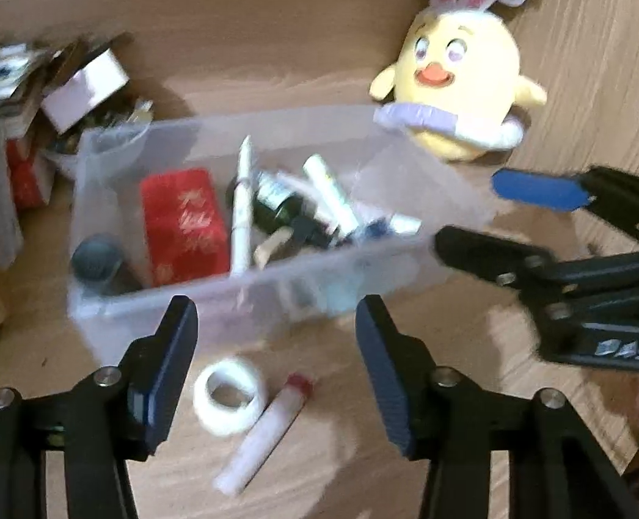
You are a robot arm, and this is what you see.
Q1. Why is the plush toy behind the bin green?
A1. It's not green; it's yellow.

Q2. How far is the red box seen at [185, 226] from the spot at pixel [97, 259]?
A2. ~105 mm

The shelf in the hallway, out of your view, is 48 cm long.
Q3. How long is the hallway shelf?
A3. The hallway shelf is 48 cm long.

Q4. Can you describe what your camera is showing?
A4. A clear plastic bin of assorted items sits on a wood-grain surface with a yellow plush toy behind it, a white roll and a red-tipped tube in front, and black gripper parts around the edges.

Q5. How much distance lies between the spot at pixel [388, 517] and the spot at pixel [467, 125], point to point?
A5. ~331 mm

Q6. Compute the depth of the red box seen at [185, 226] in camera coordinates.
A6. ~242 mm

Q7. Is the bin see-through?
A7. Yes, it's translucent plastic.

